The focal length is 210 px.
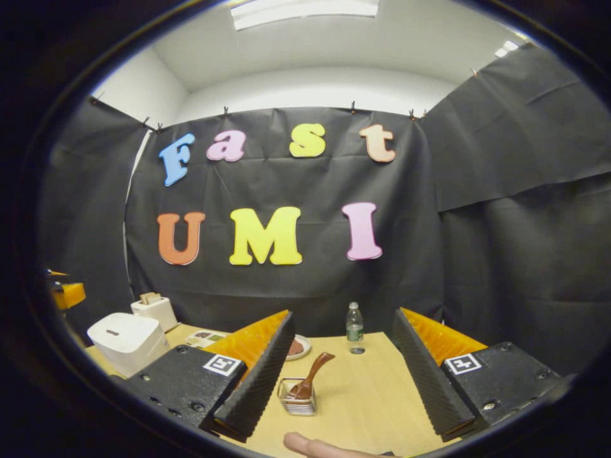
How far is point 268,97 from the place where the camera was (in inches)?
48.91

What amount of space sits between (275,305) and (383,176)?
3.041 feet

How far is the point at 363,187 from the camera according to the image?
39.51 inches

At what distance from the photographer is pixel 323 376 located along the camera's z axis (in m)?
0.477

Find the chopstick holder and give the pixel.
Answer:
(297,398)

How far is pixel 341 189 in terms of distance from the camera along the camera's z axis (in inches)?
39.64

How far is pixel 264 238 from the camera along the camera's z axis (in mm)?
987

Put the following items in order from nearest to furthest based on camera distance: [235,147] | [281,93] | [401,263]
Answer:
[401,263] → [235,147] → [281,93]

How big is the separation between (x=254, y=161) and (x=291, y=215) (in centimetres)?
41.3

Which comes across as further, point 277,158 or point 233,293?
point 277,158

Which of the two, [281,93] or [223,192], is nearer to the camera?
[223,192]

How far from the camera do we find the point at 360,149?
3.449 feet

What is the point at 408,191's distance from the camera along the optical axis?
0.977 metres

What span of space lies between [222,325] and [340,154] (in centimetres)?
122.6

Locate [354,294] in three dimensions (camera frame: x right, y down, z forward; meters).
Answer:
(0.226, 0.354, 0.906)

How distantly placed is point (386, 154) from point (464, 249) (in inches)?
28.47

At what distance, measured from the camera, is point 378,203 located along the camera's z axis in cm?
96.5

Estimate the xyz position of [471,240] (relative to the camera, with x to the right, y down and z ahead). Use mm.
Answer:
(728, 58, 686)
